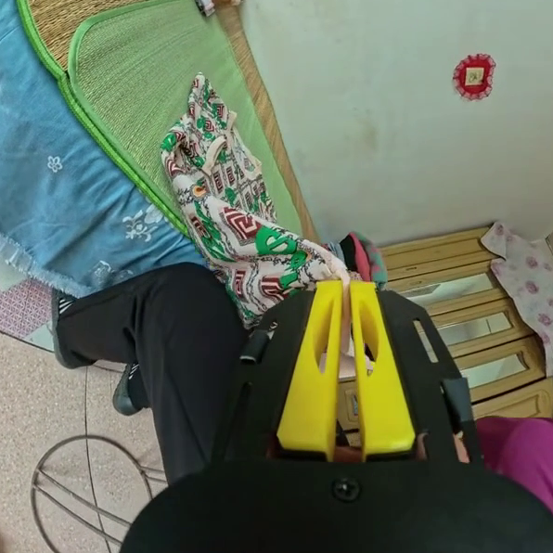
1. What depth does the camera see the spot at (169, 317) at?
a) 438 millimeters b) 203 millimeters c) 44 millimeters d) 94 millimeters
a
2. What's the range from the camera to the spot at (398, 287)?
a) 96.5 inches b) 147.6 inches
a
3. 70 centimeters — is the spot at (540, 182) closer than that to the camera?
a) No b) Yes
a
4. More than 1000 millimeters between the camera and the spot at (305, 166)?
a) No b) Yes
b
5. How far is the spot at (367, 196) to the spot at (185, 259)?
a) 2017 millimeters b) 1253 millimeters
a
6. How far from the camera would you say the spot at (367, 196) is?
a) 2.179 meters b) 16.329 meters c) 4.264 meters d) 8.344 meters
a
